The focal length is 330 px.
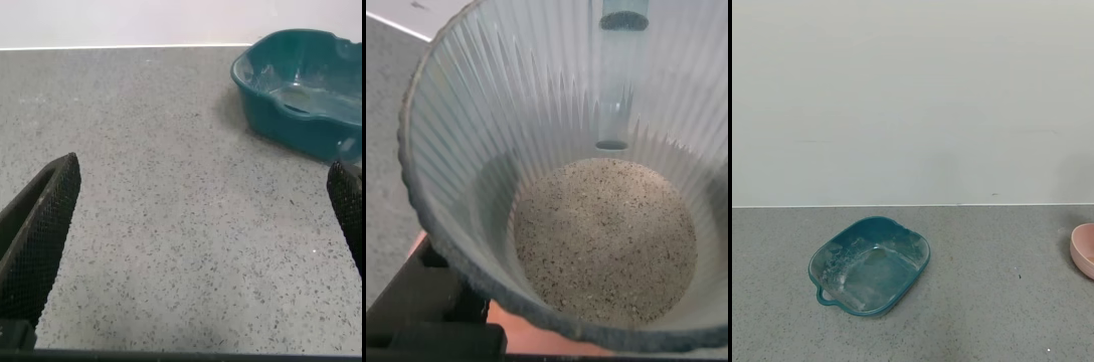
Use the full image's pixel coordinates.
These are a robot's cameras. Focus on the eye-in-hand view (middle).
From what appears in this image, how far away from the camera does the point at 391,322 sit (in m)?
0.072

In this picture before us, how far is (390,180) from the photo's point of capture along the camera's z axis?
0.310m

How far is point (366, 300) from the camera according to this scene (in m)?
0.263

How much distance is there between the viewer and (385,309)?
75 mm

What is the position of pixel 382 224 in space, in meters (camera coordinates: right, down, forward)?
(-0.137, 0.037, 0.290)

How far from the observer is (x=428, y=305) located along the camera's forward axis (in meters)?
0.076

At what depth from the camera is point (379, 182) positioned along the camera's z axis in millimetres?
306

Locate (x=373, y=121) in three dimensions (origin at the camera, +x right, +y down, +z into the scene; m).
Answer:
(-0.165, -0.057, 0.333)

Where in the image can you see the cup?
[645, 172]

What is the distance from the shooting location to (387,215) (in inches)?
11.60

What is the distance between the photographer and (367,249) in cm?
27.9
